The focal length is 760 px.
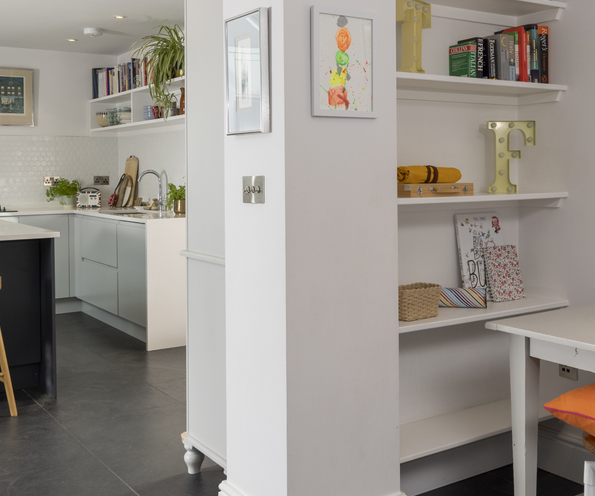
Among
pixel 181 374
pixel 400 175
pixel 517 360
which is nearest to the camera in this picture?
pixel 517 360

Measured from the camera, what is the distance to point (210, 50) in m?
3.30

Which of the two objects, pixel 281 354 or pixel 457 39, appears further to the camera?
pixel 457 39

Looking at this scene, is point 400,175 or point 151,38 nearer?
point 400,175

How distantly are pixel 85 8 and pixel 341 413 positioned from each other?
4412 millimetres

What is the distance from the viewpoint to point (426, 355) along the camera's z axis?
3280 millimetres

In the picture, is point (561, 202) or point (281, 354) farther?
point (561, 202)

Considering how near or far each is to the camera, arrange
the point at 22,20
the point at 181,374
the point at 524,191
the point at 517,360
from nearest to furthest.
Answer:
the point at 517,360, the point at 524,191, the point at 181,374, the point at 22,20

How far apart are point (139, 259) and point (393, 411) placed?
3.70 metres

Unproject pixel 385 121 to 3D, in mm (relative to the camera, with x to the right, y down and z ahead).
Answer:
(315, -450, 2670)

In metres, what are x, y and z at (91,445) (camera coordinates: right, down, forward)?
(-0.99, 0.97, 4.02)

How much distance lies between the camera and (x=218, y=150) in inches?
129

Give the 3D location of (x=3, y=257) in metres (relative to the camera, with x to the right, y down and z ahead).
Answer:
(-1.77, 0.04, 5.01)

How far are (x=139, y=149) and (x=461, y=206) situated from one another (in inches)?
199

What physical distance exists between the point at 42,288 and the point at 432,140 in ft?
9.68

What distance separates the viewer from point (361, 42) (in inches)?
102

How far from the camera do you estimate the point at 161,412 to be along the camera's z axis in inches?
178

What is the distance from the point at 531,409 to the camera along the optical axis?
2.52 meters

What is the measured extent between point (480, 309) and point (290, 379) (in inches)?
38.2

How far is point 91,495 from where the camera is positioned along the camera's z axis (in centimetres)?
341

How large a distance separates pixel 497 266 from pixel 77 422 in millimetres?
2481

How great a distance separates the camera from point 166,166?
7155 millimetres

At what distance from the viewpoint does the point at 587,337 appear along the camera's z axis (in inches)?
89.3
